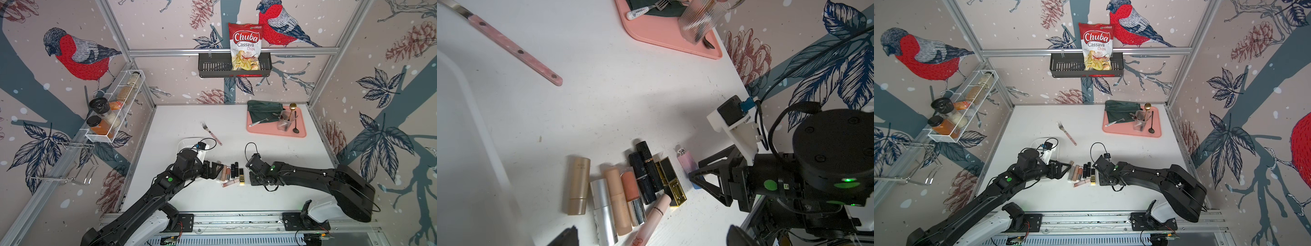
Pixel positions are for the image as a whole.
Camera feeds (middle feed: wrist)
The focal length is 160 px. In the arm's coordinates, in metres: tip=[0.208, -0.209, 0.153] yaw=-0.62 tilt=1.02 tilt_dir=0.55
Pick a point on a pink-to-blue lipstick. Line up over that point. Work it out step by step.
Pink-to-blue lipstick: at (686, 162)
Where the gripper would land: (594, 227)
Error right in the picture ≈ 0.162 m
Error up in the picture ≈ 0.105 m
Picture right, in the arm's axes = (cos(yaw), sin(yaw)) = (cos(-0.62), sin(-0.62)) = (0.814, -0.581)
Picture up, in the arm's axes = (-sin(yaw), cos(yaw)) = (0.581, 0.814)
Move = error right · picture right + error up · picture up = 0.162 · (0.814, -0.581) + 0.105 · (0.581, 0.814) = (0.193, -0.009) m
Target = tip + move = (0.208, -0.209) + (0.193, -0.009) = (0.401, -0.218) m
Distance to move = √(0.193² + (-0.009)²) = 0.193 m
Already lined up (within 0.02 m)? 0.193 ≥ 0.02, so no
